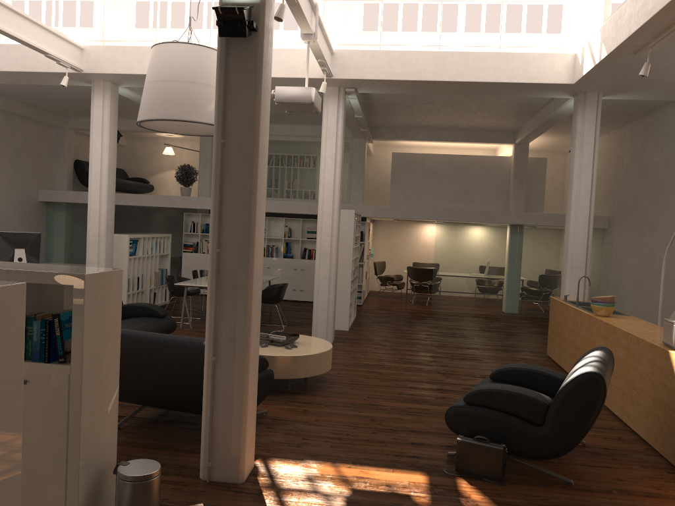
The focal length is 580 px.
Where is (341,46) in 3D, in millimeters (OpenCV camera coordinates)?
(84, -4070, 11513)

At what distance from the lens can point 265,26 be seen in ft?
16.6

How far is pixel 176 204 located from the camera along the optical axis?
17.4 metres

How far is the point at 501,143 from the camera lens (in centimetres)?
1716

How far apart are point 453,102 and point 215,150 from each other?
31.6ft

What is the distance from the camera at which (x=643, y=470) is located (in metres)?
5.95

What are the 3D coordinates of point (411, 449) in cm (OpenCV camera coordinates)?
(79, 209, 622)

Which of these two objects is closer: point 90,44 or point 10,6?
point 10,6

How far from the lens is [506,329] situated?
14.4 meters

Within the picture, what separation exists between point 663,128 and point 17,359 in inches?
534

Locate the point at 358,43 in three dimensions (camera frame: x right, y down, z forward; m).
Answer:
(0.42, -4.14, 11.54)

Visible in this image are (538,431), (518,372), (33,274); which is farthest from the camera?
(518,372)

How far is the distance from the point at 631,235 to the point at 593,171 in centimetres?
454

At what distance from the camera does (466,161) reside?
58.4 feet

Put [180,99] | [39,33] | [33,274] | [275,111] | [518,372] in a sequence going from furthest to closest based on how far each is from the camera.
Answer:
[275,111] > [39,33] > [180,99] > [518,372] > [33,274]

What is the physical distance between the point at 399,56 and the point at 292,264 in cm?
844

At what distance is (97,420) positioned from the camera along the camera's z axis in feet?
14.0

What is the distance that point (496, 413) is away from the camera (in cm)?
573

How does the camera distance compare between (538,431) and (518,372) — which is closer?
(538,431)

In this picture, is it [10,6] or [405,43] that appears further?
[405,43]

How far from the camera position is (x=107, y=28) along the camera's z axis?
12.0m

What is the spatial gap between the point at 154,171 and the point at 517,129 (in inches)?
531

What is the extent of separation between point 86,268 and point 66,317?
432 millimetres
